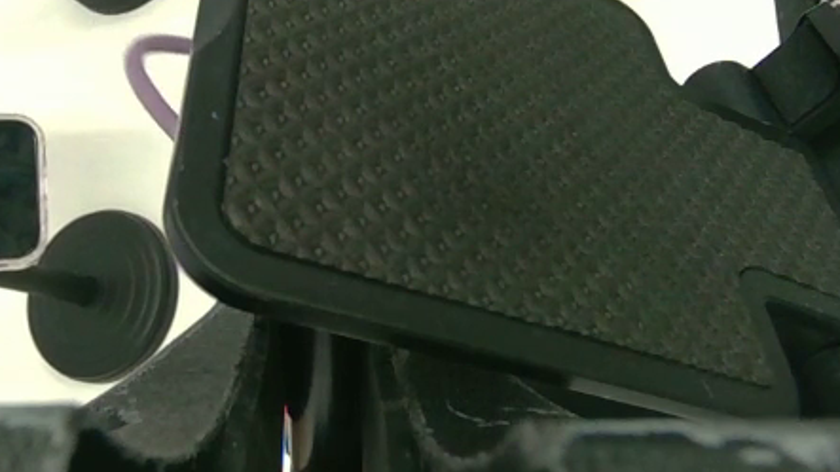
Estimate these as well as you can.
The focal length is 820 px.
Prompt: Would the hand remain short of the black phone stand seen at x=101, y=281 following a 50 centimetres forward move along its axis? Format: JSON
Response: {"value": false}

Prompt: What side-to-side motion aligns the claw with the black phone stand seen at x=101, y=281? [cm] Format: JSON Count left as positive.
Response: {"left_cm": 14.7}

